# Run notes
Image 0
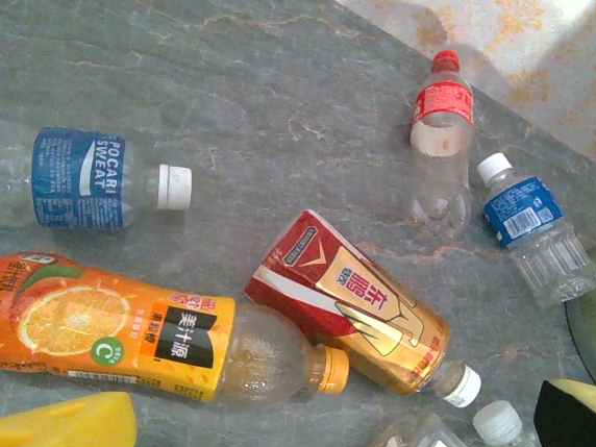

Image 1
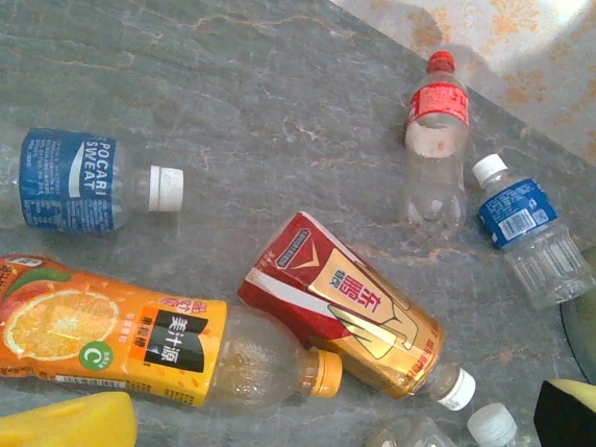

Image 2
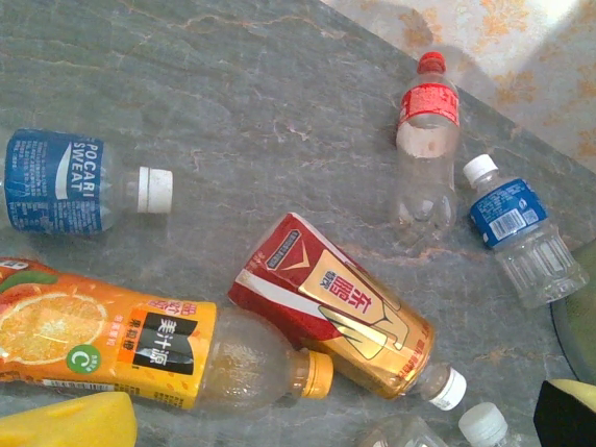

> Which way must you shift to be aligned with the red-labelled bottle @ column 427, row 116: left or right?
Right.
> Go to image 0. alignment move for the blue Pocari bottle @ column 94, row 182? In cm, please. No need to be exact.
Left 14 cm; up 0 cm.
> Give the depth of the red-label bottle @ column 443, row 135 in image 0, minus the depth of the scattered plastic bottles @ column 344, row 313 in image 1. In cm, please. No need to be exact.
15 cm.
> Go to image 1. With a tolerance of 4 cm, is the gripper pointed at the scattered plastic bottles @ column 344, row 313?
No.
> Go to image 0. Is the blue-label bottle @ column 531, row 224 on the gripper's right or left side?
Right.
